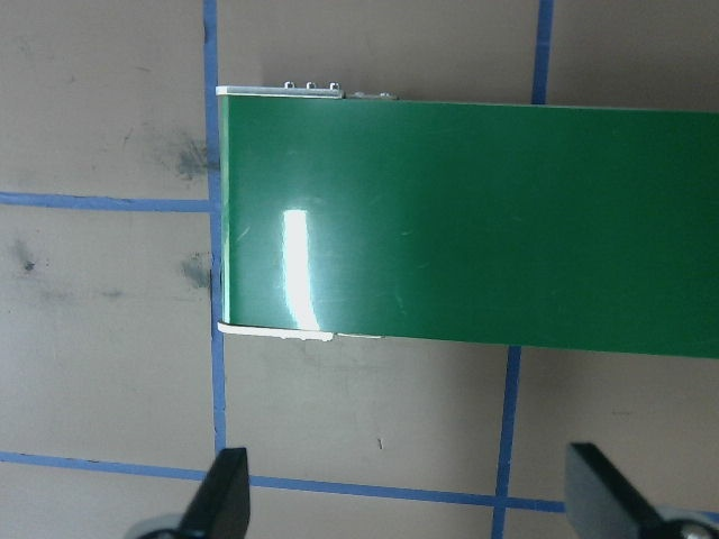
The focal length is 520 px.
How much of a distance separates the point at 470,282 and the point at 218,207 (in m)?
0.207

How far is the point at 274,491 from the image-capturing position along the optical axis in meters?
0.454

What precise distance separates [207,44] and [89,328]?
0.254m

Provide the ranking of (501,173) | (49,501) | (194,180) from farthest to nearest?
(49,501)
(194,180)
(501,173)

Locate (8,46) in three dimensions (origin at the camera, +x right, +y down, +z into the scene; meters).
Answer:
(-0.280, -0.172, 0.403)

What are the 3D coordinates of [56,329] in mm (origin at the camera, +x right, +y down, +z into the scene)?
(-266, 54, 445)

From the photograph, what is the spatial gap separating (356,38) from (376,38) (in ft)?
0.048

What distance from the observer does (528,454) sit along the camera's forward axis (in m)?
0.424

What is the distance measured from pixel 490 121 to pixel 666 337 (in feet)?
0.578

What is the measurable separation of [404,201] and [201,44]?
7.98 inches

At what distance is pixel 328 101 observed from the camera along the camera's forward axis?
1.053 ft

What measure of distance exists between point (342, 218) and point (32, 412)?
1.152 ft

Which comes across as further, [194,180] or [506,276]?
[194,180]

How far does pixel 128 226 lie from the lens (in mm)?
421

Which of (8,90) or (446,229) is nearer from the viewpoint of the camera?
(446,229)

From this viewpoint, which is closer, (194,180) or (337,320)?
(337,320)

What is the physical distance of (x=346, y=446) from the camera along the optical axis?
1.441 feet

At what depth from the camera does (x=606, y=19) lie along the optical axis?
35.9cm

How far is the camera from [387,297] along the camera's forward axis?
0.341 metres

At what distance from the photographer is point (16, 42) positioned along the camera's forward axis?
402mm

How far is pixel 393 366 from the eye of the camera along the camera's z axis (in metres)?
0.422

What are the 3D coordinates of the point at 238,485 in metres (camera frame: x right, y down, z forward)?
(-0.033, 0.056, 0.133)

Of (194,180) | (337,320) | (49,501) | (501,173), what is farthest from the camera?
(49,501)
